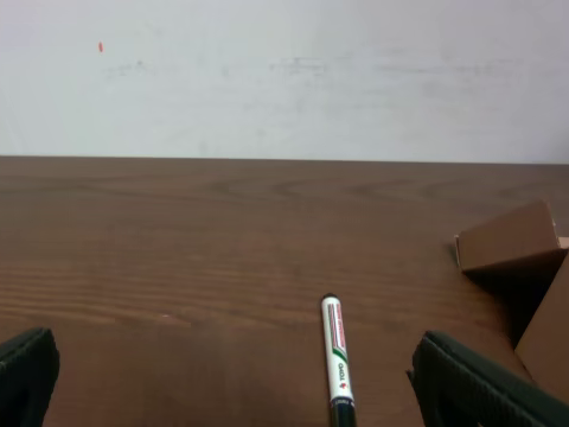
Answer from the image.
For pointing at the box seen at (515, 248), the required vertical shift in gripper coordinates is down.
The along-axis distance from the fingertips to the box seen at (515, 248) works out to 18.7 cm.
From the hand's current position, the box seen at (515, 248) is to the right.
